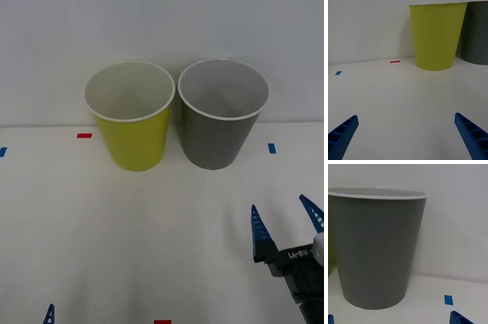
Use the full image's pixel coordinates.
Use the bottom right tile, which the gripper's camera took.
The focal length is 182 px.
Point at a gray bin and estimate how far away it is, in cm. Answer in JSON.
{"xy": [376, 248], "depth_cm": 31.7}
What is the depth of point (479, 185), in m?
0.403
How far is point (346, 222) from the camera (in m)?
0.295
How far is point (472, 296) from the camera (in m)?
0.457
